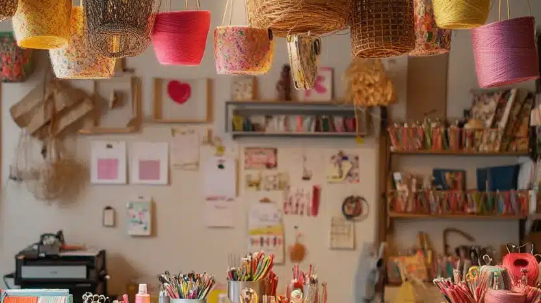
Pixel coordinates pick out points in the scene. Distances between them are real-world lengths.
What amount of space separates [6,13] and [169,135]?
2851 millimetres

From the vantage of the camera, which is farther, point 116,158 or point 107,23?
point 116,158

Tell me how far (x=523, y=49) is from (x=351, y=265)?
276 cm

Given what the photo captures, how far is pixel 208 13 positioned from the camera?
122 inches

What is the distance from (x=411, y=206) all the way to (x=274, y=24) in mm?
2895

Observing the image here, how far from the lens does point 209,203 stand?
544 cm

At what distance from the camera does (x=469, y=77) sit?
5.56 metres

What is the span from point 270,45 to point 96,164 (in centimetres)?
261

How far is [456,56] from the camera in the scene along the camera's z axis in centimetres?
555

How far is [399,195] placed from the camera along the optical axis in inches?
209

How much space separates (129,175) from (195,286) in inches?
88.1

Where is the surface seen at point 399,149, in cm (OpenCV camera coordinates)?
(83, -1, 529)

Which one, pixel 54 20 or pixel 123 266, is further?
pixel 123 266

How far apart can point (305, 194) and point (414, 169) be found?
76cm

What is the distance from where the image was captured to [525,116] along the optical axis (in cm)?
540

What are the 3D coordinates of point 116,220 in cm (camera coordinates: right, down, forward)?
(-105, 47, 540)

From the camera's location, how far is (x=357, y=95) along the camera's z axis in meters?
5.21

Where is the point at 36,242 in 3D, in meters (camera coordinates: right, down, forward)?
(-1.59, 0.62, 5.35)

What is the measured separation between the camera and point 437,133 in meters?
5.31

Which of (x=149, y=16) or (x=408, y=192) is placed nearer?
(x=149, y=16)

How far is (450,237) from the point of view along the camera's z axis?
5532mm
